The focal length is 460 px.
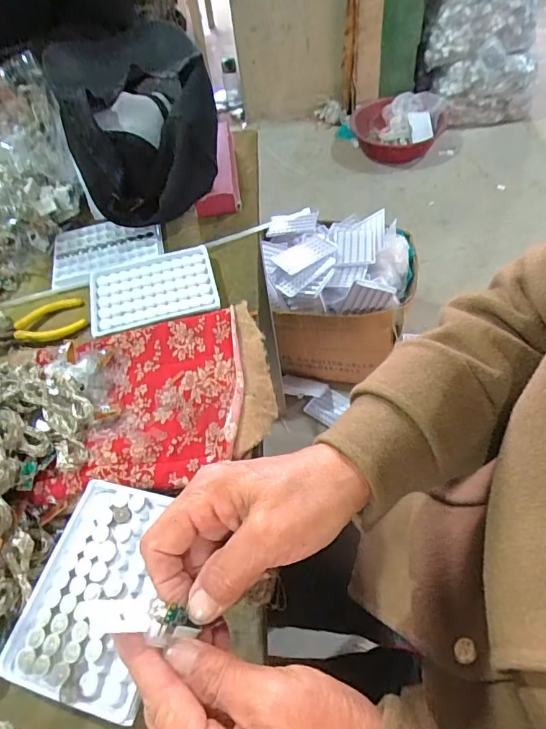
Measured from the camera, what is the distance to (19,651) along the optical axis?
289mm

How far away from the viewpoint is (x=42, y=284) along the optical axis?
1.734 feet

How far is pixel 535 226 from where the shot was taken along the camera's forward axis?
1455 millimetres

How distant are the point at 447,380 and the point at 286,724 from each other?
18.9 centimetres

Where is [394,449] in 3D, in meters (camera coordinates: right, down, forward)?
(0.067, 0.047, 0.252)

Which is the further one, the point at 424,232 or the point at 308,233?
the point at 424,232

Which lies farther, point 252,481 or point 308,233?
point 308,233

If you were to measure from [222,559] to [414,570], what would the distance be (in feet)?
0.641

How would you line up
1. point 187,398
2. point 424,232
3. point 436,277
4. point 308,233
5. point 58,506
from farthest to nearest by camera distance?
point 424,232 → point 436,277 → point 308,233 → point 187,398 → point 58,506

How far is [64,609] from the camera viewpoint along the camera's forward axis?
0.294 m

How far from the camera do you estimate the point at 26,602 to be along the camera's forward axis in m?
0.307

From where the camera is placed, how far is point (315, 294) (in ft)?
3.200

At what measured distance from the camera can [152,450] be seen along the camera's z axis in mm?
367

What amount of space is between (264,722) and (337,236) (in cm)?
98.2

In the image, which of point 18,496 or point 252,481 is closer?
point 252,481

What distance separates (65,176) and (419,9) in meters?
1.553

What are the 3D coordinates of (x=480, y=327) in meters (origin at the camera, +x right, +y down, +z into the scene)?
(0.134, -0.024, 0.295)

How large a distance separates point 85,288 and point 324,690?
0.447m

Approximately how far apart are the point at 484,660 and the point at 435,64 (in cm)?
189.8

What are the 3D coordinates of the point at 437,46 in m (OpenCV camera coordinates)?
(0.563, -1.091, 1.570)

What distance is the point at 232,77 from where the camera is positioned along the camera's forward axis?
6.410ft

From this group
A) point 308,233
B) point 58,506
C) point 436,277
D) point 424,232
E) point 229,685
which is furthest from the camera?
point 424,232

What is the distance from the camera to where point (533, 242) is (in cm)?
147.2
